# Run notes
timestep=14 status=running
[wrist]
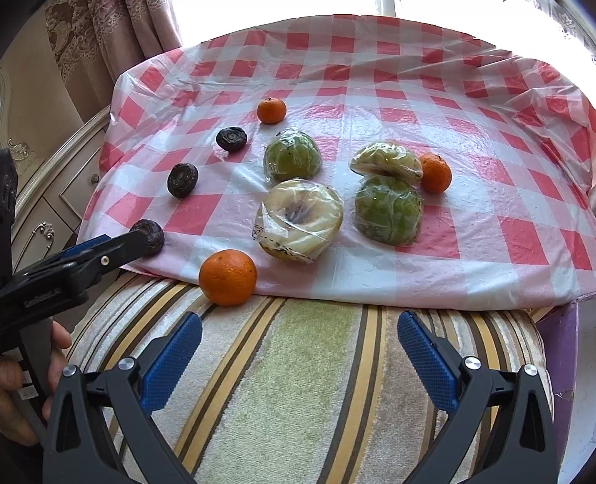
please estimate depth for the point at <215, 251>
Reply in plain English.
Looks like 19.5 cm.
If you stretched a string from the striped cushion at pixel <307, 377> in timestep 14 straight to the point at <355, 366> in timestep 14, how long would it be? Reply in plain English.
Looks like 2.7 cm.
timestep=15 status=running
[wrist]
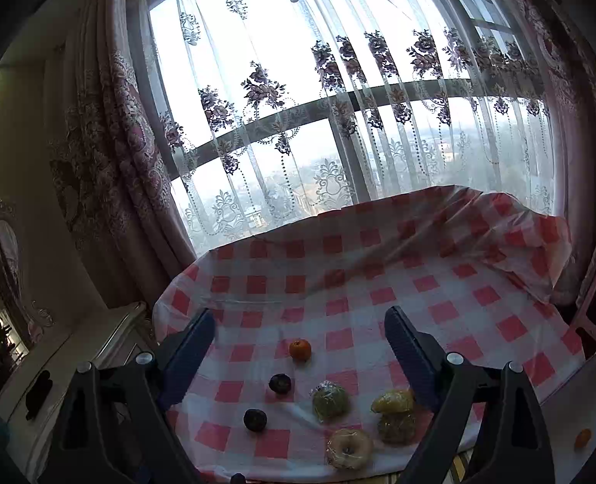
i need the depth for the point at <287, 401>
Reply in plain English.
Approximately 34.5 cm.
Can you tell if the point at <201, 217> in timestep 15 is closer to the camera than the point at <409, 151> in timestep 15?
no
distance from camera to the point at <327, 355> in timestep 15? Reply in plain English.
Maybe 41.9 cm.
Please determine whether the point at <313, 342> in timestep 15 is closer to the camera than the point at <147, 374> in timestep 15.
no
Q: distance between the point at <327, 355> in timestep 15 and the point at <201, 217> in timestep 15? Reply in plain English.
It's about 66.2 cm.
